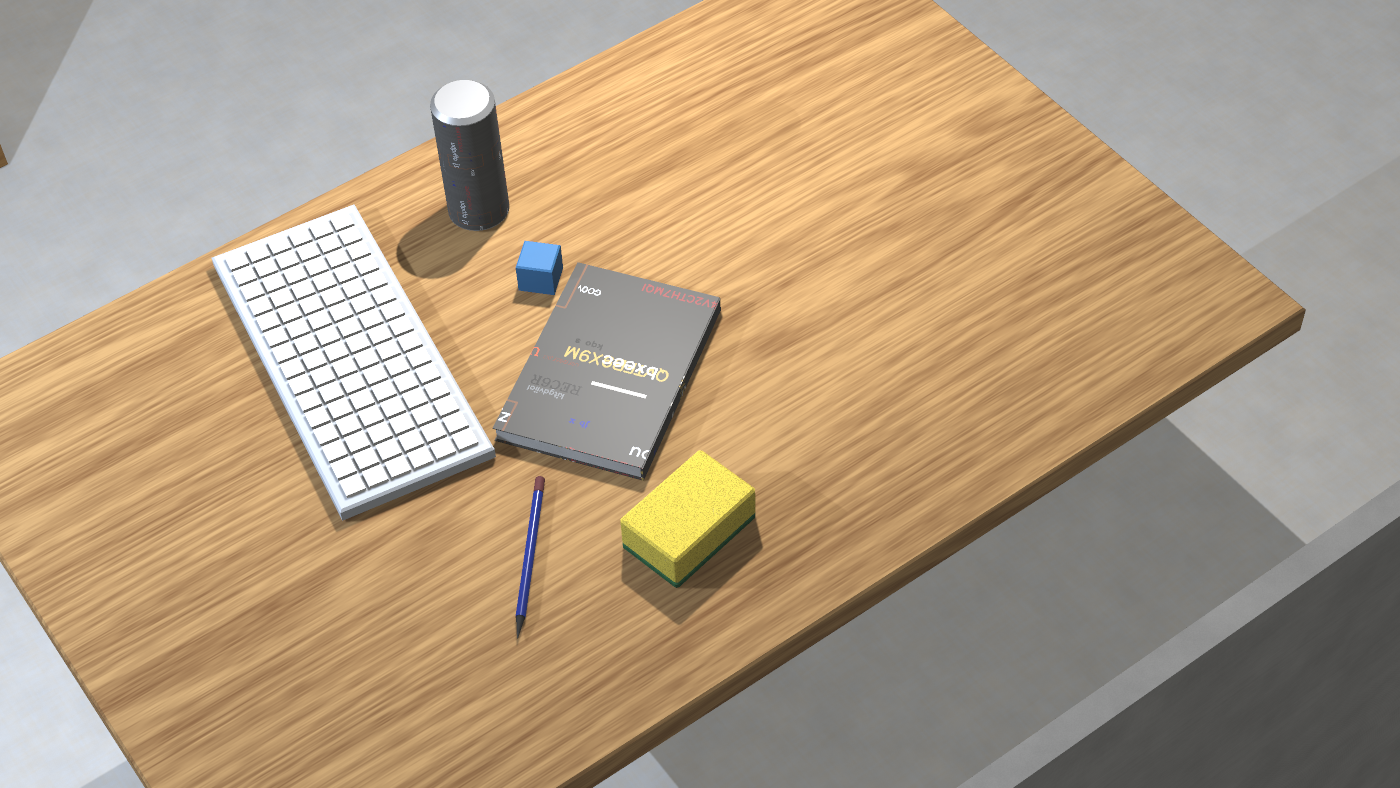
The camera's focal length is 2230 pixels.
[request] Which is the far one, the surface at 1248,203 or the book at 608,371?
[reply] the surface at 1248,203
[request] Which is the far one, the surface at 258,220 or the keyboard at 352,361?
[reply] the surface at 258,220
[request] What's the distance between the pen at 529,553 and the keyboard at 352,361?
[reply] 0.8 feet
[request] What's the distance from my viewpoint to the sponge at 688,518?
[reply] 5.5 feet
[request] depth of the pen at 529,553
[reply] 5.6 feet
[request] Is the surface at 1065,697 less than 10 feet from the camera? Return a boolean.
[reply] true
[request] Find out if the surface at 445,339 is farther than 10 feet from the camera
Return a boolean.
[reply] false
[request] Less than 2.6 feet between the lens and the surface at 530,542? Return a boolean.
[reply] false
